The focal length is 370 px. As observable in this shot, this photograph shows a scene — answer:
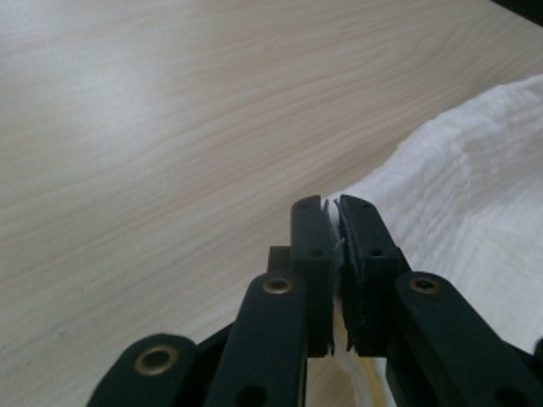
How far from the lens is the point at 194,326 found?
15.3 cm

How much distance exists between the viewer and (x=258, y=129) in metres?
0.236

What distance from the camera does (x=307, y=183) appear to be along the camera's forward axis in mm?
213

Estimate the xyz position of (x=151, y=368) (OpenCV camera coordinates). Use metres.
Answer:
(-0.018, 0.025, 0.057)

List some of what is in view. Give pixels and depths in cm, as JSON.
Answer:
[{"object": "towel", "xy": [513, 204], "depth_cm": 22.1}]

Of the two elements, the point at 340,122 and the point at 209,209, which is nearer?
the point at 209,209

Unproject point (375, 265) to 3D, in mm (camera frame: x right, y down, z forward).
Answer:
(22, 13, 75)

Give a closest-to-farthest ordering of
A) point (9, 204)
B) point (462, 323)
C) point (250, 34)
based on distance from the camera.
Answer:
1. point (462, 323)
2. point (9, 204)
3. point (250, 34)

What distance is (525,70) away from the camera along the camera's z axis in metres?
0.368

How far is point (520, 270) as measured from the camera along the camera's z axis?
193 millimetres

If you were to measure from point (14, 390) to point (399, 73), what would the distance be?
1.059 ft

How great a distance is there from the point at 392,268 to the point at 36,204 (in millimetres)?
169

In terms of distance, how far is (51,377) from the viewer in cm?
13.4

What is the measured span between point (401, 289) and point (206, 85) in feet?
0.728

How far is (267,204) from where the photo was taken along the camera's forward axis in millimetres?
199

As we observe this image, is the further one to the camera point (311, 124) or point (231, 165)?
point (311, 124)

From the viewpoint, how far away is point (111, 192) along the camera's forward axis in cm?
18.8

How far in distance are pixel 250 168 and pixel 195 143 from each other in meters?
0.036
